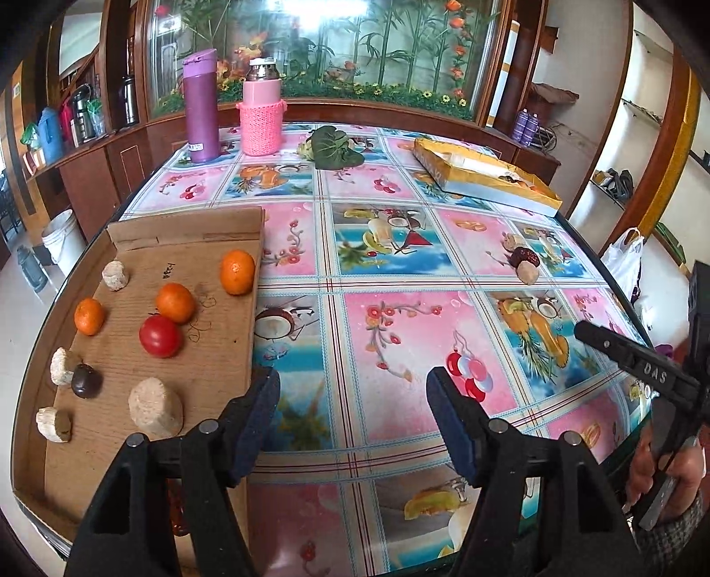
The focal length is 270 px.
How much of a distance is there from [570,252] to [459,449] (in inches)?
18.36

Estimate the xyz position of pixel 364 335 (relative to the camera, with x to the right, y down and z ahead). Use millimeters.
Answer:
(9, 28, 207)

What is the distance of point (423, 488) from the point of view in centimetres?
13.3

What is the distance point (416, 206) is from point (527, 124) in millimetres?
1431

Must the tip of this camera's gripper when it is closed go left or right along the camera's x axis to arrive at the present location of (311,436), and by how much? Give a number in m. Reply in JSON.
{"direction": "left", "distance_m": 0.026}

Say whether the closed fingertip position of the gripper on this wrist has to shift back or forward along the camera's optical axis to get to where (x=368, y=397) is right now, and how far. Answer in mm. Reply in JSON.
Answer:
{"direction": "forward", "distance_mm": 44}

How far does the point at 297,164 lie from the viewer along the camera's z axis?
1.342 feet

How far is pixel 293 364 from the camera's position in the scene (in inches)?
7.23

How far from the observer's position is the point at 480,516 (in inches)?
1.60

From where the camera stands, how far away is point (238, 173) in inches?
14.67

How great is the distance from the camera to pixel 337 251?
0.884 ft

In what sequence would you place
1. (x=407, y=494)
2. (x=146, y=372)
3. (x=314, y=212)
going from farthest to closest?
(x=314, y=212) → (x=146, y=372) → (x=407, y=494)

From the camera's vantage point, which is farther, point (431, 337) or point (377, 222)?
point (377, 222)

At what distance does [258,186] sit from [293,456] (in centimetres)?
33.7

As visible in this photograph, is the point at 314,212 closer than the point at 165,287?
No

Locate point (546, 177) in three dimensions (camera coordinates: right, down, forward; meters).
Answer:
(1.220, -0.767, 1.286)

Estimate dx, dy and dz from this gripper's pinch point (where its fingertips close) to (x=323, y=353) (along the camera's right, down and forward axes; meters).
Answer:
(-0.021, 0.005, 0.062)

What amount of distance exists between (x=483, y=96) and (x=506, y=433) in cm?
166.4

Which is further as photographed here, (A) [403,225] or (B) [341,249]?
(A) [403,225]

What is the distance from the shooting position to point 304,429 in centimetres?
15.4

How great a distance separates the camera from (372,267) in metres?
0.259

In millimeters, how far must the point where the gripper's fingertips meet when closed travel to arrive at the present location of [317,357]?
64

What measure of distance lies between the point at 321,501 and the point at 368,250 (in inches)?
8.98

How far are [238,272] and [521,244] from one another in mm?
362

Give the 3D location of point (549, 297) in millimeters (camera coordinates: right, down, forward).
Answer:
(238, -1, 270)

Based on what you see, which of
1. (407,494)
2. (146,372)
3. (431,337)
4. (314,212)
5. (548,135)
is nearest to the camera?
(407,494)

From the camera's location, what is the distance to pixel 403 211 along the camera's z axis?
334 millimetres
